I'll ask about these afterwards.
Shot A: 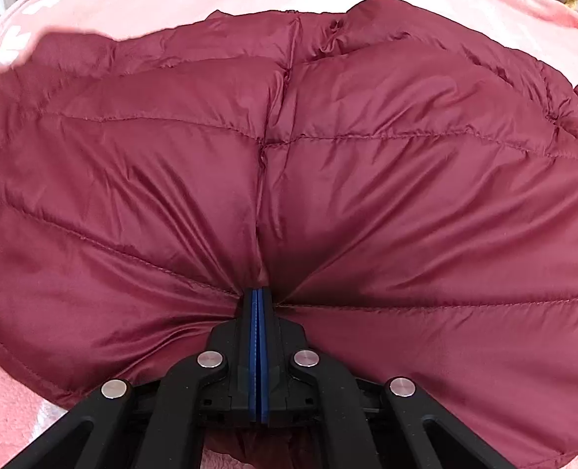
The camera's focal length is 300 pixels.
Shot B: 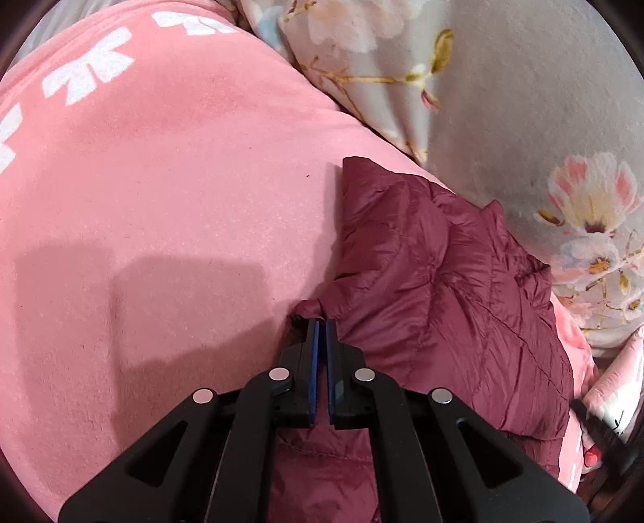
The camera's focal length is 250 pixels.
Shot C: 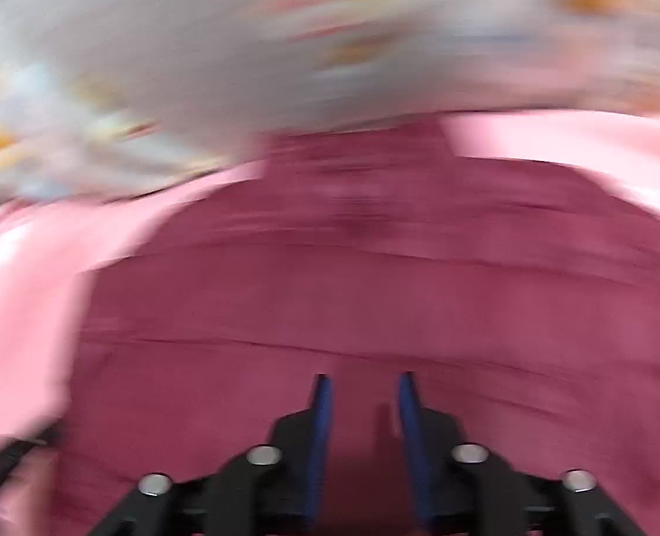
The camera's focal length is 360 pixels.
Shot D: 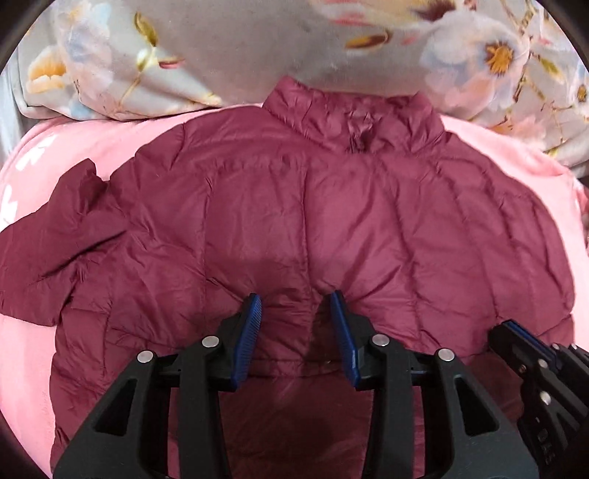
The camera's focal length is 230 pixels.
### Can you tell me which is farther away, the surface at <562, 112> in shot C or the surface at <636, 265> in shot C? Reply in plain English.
Depth comparison of the surface at <562, 112> in shot C and the surface at <636, 265> in shot C: the farther is the surface at <562, 112> in shot C.

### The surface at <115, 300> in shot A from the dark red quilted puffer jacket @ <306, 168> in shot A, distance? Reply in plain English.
The distance separating the surface at <115, 300> in shot A and the dark red quilted puffer jacket @ <306, 168> in shot A is roughly 8.9 centimetres.

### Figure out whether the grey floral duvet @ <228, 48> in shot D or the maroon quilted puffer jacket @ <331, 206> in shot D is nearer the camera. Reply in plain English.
Comparing how far the maroon quilted puffer jacket @ <331, 206> in shot D and the grey floral duvet @ <228, 48> in shot D are from the camera, the nearer is the maroon quilted puffer jacket.

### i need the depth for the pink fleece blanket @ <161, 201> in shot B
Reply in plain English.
The estimated depth of the pink fleece blanket @ <161, 201> in shot B from the camera is 12.8 centimetres.

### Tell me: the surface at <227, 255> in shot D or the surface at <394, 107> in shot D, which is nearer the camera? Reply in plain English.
In the comparison between the surface at <227, 255> in shot D and the surface at <394, 107> in shot D, the closer to the camera is the surface at <227, 255> in shot D.

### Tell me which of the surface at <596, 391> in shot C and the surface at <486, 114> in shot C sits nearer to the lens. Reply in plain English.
The surface at <596, 391> in shot C and the surface at <486, 114> in shot C differ in depth, and the closer of them is the surface at <596, 391> in shot C.

